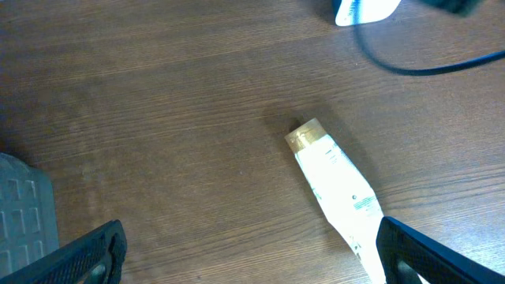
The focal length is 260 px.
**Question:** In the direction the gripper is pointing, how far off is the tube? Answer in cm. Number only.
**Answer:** 18.0

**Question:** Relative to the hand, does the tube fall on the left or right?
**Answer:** right

